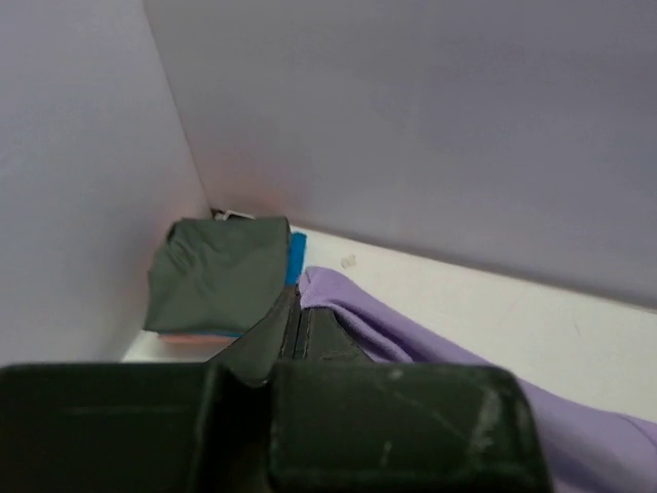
If I'm looking through this camera, how far away is point (567, 298)?
1) 129.9 cm 2) 66.7 cm
2)
Point (190, 313) to point (567, 298), how far?
1) 16.0 cm 2) 60.1 cm 3) 31.0 cm
2)
Checking: how far is point (456, 164) from point (125, 280)?
1) 105.2 cm 2) 206.7 cm 3) 53.5 cm
3)
